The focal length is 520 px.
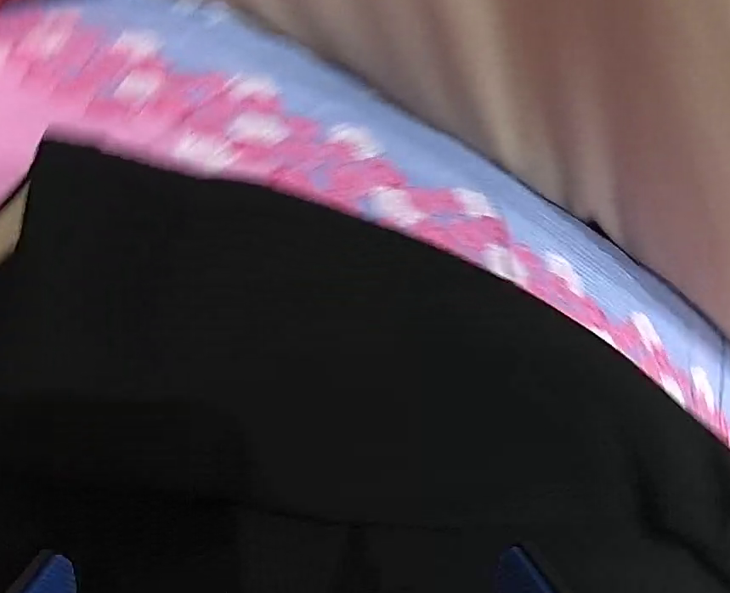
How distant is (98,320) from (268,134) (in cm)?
22.1

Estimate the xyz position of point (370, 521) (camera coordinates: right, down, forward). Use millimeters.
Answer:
(4, 80, 175)

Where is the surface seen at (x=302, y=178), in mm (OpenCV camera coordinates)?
(-38, -76, 330)

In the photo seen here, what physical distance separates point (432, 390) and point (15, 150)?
0.828 feet

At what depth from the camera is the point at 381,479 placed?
0.184 metres

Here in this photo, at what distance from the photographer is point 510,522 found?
199 millimetres

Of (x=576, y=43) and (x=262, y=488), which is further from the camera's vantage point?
(x=576, y=43)

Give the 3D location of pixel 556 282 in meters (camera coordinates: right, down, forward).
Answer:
(0.154, -0.016, 0.403)

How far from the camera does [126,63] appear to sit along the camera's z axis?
13.68 inches

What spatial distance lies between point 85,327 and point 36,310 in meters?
0.021

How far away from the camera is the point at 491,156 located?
465 mm

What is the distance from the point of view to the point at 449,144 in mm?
473

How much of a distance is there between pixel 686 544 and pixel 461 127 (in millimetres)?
373

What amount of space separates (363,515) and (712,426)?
0.415m

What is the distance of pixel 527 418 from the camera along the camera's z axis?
8.88 inches

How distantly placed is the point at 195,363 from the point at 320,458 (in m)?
0.056

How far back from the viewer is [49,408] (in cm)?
14.3

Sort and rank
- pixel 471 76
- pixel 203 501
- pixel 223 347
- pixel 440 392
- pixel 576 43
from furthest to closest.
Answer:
pixel 471 76 > pixel 576 43 > pixel 440 392 > pixel 223 347 > pixel 203 501

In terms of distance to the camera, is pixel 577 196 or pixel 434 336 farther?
pixel 577 196

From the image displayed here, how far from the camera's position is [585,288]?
1.388 feet

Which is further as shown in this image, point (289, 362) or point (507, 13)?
point (507, 13)

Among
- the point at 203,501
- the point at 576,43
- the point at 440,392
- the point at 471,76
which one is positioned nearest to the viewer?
the point at 203,501

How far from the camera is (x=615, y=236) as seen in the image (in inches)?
18.12
